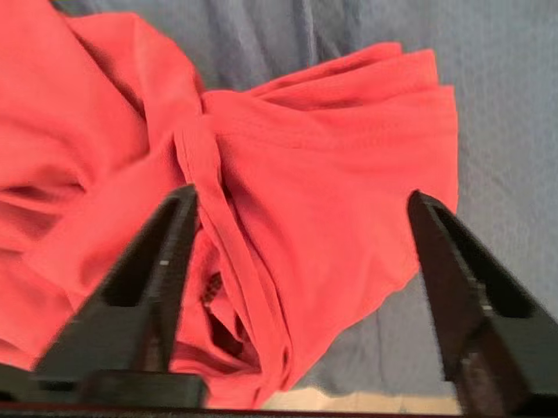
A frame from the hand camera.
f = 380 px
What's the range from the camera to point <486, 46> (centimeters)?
around 23.2 cm
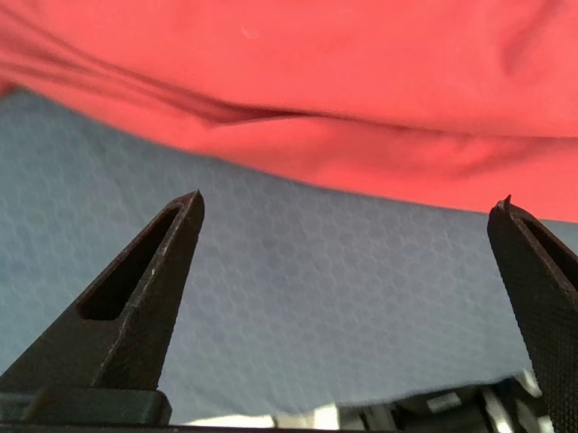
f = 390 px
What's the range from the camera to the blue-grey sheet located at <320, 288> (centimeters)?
around 18.1 cm
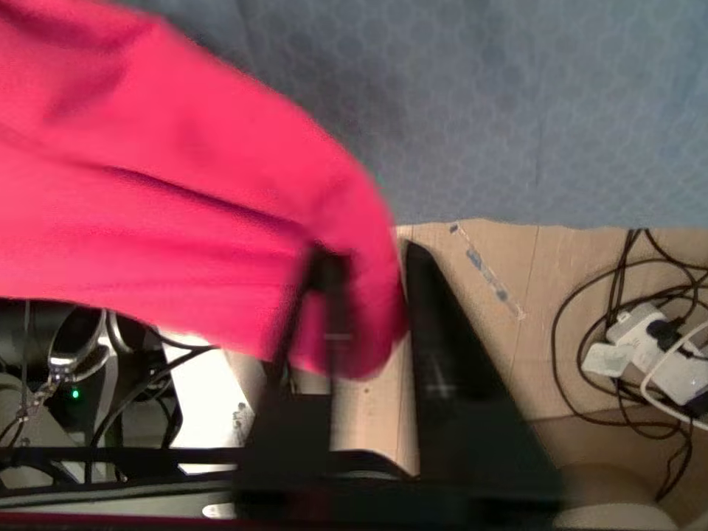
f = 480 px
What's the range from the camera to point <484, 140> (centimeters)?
around 15.1 cm
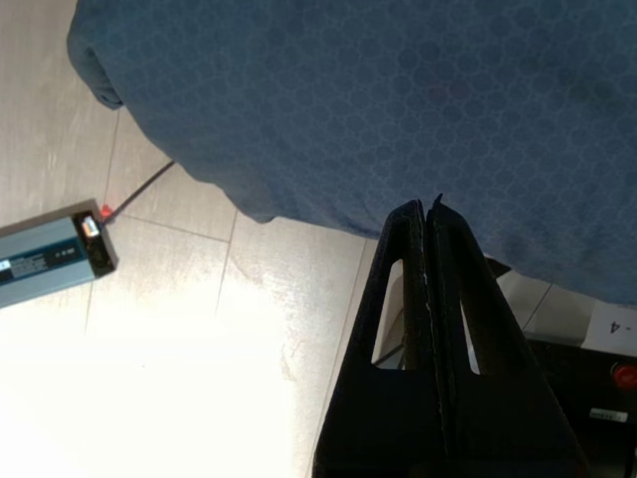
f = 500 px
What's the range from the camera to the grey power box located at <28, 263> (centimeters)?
around 78.6 cm
